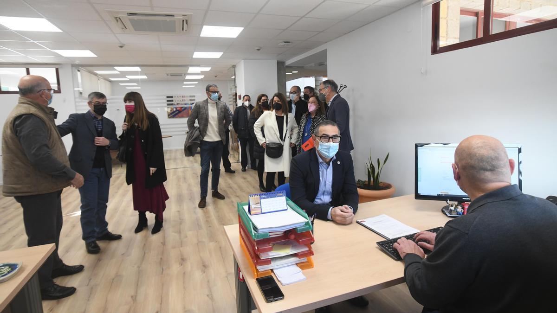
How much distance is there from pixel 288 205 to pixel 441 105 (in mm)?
2582

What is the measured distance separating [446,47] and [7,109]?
27.0 ft

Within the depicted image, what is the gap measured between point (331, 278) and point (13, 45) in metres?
6.09

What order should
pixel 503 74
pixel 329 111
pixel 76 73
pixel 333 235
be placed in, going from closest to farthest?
pixel 333 235 < pixel 503 74 < pixel 329 111 < pixel 76 73

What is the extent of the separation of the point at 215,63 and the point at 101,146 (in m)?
4.80

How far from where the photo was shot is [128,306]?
7.13ft

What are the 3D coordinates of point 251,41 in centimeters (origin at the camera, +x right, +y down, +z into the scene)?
(-47, -202, 512)

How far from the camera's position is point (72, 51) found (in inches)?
208

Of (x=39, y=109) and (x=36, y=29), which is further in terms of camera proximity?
(x=36, y=29)

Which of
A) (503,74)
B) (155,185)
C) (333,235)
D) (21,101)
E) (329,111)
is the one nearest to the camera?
(333,235)

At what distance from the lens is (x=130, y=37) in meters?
4.43

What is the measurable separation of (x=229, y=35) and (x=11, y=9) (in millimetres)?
2609

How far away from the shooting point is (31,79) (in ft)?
7.05

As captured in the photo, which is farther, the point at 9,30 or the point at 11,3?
the point at 9,30

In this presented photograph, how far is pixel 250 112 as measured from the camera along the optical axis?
255 inches

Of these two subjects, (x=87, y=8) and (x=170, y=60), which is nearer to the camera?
(x=87, y=8)

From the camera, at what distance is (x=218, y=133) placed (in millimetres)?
4242

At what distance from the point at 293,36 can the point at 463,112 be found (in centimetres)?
301

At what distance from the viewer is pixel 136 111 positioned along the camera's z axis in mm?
3045

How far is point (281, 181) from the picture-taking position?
4.59 meters

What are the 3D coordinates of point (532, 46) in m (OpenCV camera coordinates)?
(2.03, -0.88, 2.35)

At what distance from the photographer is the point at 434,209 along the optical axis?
1.97 metres

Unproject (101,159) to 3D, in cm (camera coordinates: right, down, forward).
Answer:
(-175, 3, 291)
